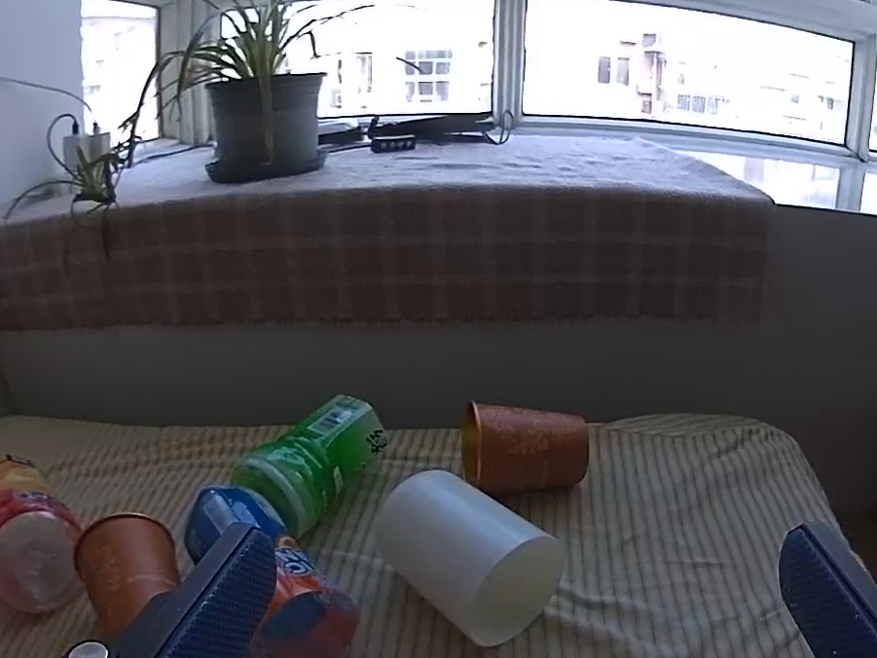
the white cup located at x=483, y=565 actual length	11.1 cm
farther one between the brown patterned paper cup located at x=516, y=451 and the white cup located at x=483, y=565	the brown patterned paper cup
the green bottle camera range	36.8 cm
